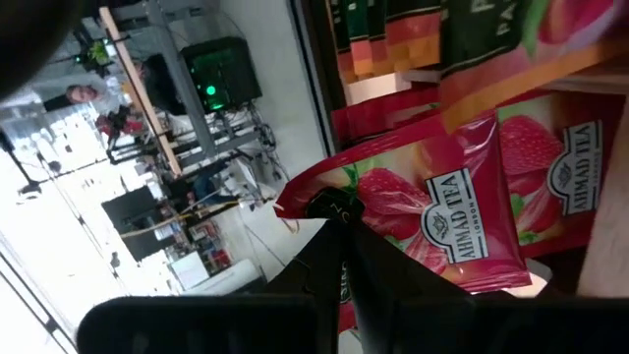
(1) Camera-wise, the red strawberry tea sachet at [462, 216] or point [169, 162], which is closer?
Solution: I'd say the red strawberry tea sachet at [462, 216].
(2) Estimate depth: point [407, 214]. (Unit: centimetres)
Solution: I'd estimate 9.6 centimetres.
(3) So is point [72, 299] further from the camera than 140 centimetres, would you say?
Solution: Yes.
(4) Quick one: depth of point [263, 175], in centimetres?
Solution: Its depth is about 305.3 centimetres.
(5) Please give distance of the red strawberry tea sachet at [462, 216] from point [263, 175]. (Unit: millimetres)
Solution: Straight line: 3008 millimetres.
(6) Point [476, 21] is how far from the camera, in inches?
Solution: Close to 2.6 inches.
